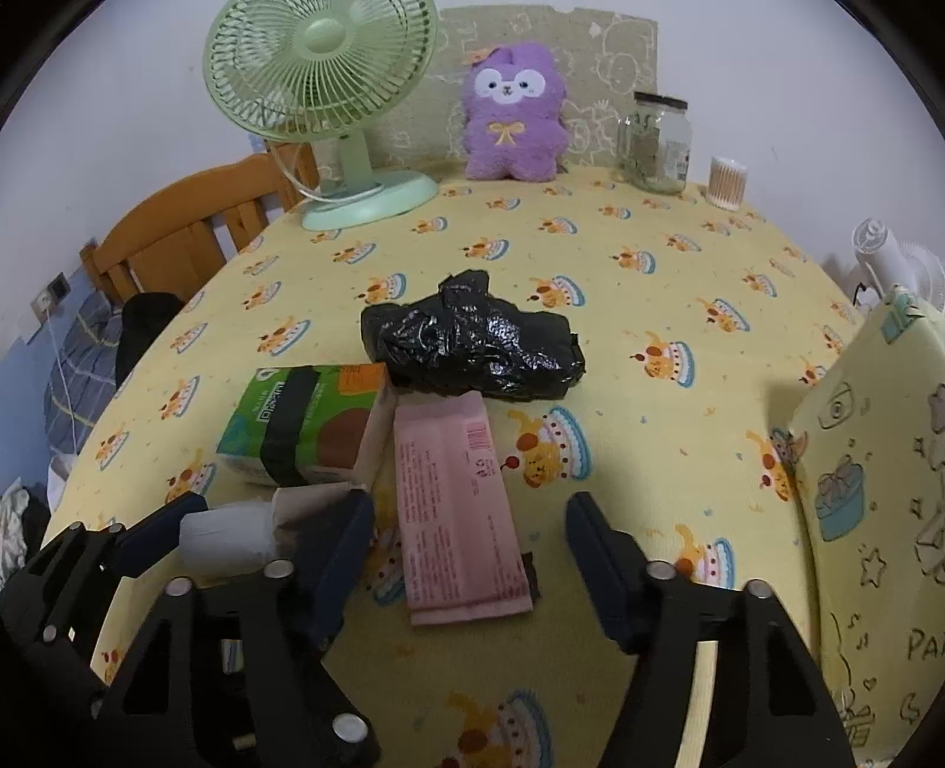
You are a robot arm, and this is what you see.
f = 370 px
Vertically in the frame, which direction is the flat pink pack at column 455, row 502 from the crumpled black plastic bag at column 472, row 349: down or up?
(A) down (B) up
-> (A)
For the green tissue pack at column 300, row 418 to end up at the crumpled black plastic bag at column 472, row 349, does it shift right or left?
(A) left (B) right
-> (B)
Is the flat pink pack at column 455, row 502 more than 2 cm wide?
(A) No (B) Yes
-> (B)
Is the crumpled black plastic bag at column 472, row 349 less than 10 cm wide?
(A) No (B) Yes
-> (B)
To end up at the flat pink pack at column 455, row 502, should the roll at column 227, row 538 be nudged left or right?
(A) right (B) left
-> (A)
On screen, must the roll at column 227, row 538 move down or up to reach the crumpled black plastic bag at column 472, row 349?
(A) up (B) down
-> (A)
